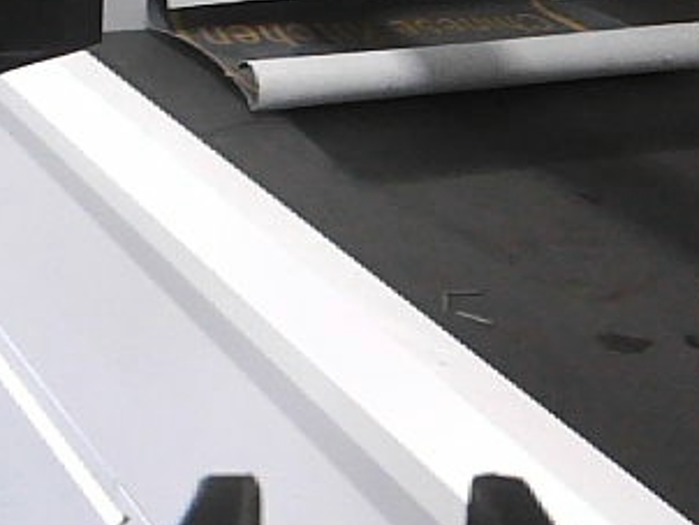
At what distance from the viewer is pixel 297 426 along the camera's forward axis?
0.53 meters

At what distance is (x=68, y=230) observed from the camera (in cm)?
69.6

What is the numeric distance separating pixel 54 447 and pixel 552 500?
471 mm

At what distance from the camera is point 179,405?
63.0 cm

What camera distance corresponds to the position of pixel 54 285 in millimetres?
743

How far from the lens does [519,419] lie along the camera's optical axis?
1.508 ft

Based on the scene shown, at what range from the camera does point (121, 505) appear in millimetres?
745

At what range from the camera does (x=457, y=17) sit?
0.99 meters

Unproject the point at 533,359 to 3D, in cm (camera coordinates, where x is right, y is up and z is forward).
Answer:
(8.6, -4.5, 52.7)

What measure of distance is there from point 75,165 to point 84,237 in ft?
0.14

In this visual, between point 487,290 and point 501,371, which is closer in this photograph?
point 501,371

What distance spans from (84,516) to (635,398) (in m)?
0.43

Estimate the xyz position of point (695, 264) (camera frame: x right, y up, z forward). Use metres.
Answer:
(0.193, -0.002, 0.635)

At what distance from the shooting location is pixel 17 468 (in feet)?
2.83

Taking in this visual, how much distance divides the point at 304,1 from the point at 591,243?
0.37 m

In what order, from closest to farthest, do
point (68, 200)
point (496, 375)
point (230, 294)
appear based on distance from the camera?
point (496, 375)
point (230, 294)
point (68, 200)

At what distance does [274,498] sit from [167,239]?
14.0cm

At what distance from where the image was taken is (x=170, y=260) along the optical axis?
584 millimetres

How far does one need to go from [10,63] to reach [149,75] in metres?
0.41

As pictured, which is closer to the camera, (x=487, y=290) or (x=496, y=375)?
(x=496, y=375)

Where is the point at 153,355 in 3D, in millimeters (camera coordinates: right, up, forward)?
(-109, -52, 642)

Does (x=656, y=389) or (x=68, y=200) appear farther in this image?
(x=68, y=200)

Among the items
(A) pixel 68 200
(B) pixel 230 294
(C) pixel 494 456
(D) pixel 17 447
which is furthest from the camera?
(D) pixel 17 447
